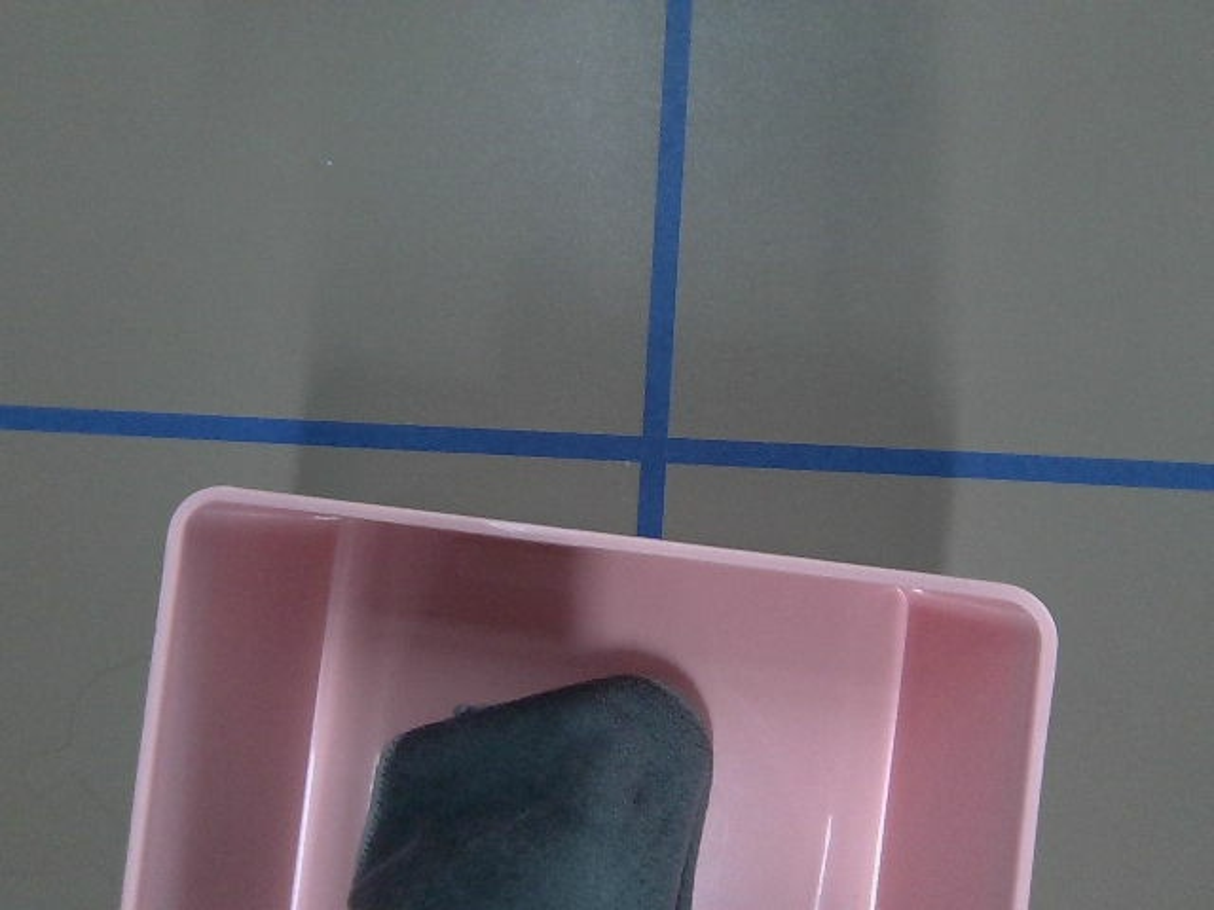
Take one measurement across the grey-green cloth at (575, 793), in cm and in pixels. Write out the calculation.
True size ≈ 12.6 cm
Opposite edges: (374, 793), (706, 793)
Size in the image = 706 - 374 = 332 px
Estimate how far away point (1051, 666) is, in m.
0.230
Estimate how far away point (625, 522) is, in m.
0.344
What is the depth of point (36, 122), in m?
0.367
